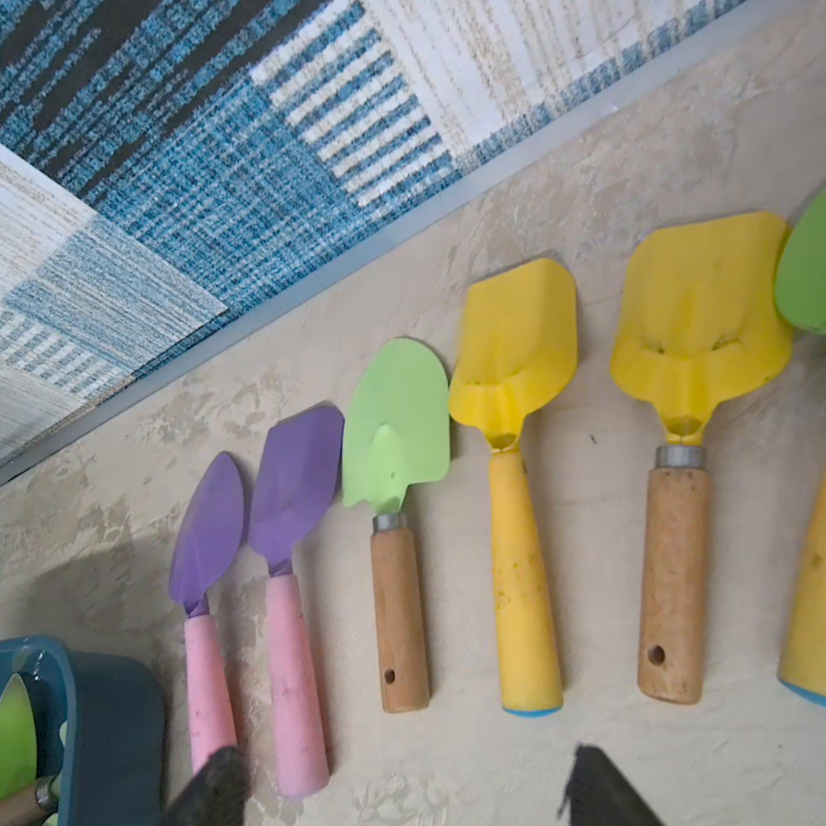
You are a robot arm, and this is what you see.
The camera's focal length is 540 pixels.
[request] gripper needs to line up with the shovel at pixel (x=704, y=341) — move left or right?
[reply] right
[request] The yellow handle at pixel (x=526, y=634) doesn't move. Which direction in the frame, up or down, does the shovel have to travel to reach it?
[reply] down
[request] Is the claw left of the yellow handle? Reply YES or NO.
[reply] YES.
